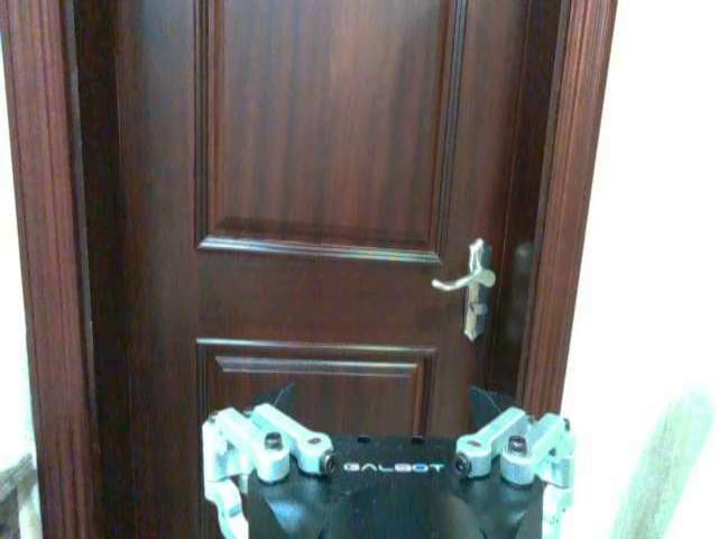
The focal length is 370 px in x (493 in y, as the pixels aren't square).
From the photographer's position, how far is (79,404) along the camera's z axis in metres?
0.523

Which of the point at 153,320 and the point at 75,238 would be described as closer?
the point at 75,238

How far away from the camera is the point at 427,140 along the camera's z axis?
2.079ft

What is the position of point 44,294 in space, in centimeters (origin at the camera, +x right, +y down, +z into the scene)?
(-43.8, 2.3, 49.8)

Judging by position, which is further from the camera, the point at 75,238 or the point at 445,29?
the point at 445,29

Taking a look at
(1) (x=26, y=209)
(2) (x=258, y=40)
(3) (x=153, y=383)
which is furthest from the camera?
(3) (x=153, y=383)

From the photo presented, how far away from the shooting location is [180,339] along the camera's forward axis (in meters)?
0.632

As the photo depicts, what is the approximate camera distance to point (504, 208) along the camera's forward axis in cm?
66.2

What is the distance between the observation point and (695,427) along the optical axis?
2.186ft

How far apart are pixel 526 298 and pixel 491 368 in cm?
13.6

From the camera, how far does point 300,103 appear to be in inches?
23.81

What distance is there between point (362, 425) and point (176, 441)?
1.118 feet

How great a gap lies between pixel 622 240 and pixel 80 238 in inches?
32.75

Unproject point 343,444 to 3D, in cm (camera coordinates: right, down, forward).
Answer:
(-0.7, 4.9, 13.8)

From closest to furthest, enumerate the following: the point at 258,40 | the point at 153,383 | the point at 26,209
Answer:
the point at 26,209 < the point at 258,40 < the point at 153,383

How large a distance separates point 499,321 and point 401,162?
28.3cm

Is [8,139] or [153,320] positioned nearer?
[8,139]

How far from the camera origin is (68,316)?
50.6cm

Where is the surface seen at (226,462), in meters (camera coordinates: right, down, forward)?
(-0.056, 0.058, 0.149)

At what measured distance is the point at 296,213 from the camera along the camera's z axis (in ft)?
2.057

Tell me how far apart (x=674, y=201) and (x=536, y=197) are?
242 millimetres

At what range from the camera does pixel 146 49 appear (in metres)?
0.565

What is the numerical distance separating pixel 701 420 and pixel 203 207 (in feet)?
3.084
